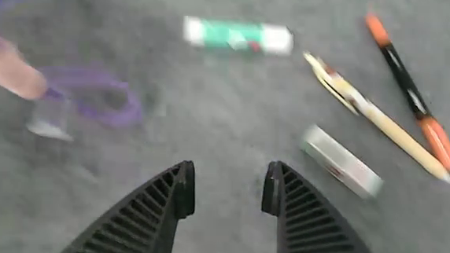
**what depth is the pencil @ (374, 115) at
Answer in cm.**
27.3 cm

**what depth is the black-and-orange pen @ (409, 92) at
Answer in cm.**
28.0 cm

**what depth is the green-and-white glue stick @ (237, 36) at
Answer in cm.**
27.7 cm

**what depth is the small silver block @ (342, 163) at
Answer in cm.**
25.4 cm

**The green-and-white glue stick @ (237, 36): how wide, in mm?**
22 mm

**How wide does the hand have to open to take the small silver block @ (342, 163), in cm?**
2.3 cm

